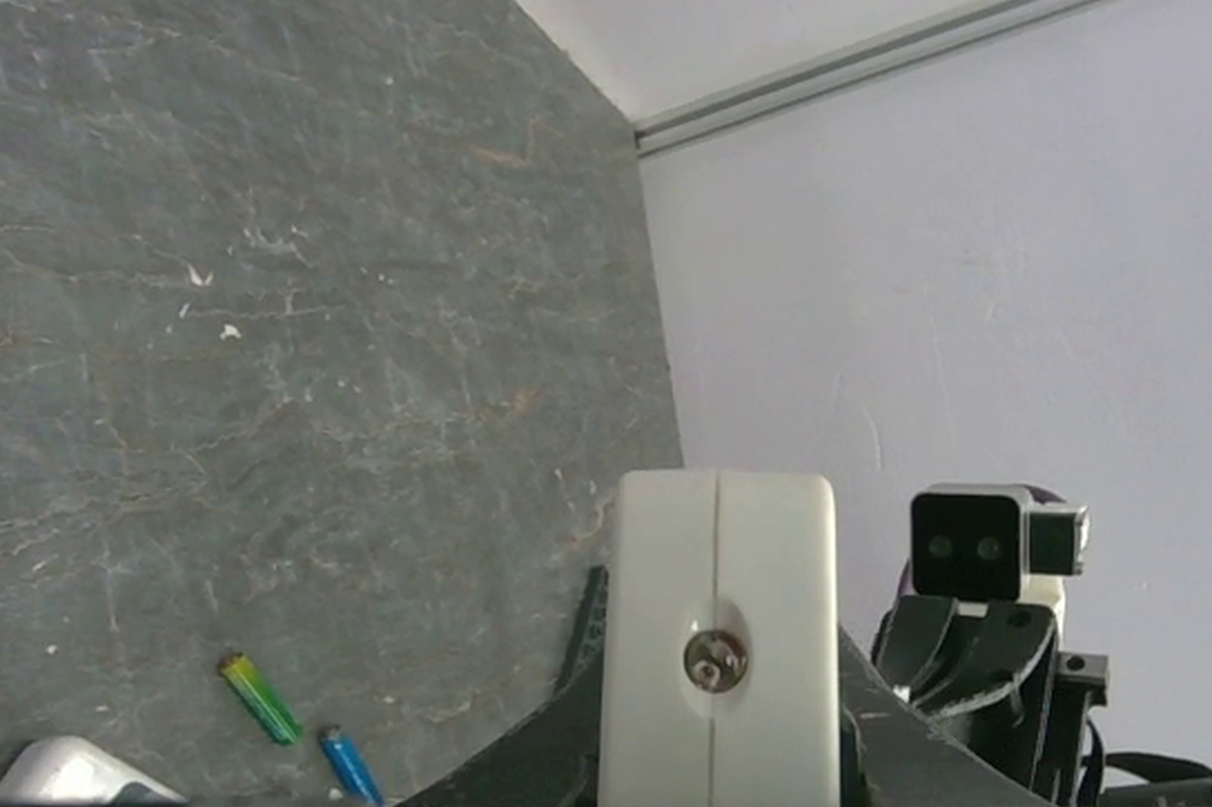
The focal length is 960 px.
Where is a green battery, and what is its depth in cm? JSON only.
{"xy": [237, 669], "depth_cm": 36.7}
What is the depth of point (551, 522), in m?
0.632
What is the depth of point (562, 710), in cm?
10.2
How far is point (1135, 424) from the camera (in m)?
0.816
